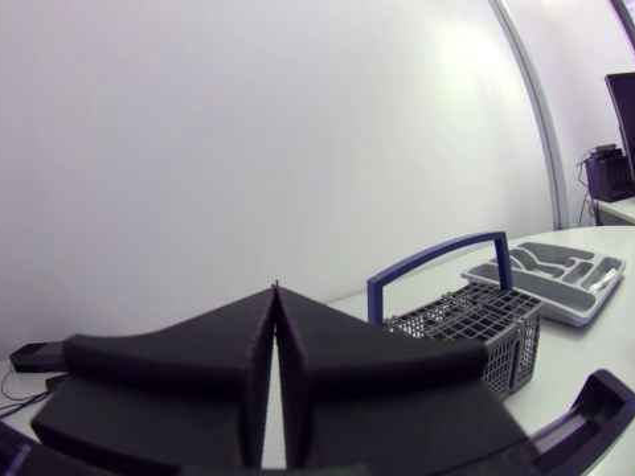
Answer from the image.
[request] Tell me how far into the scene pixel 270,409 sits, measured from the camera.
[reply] Depth: 41.0 cm.
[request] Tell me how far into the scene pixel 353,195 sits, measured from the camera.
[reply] Depth: 86.3 cm.
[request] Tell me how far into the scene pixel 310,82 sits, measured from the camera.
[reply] Depth: 80.1 cm.
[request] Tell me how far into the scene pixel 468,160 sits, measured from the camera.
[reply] Depth: 98.7 cm.
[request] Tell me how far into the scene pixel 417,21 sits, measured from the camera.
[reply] Depth: 90.1 cm.
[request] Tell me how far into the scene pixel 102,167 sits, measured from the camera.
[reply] Depth: 65.5 cm.
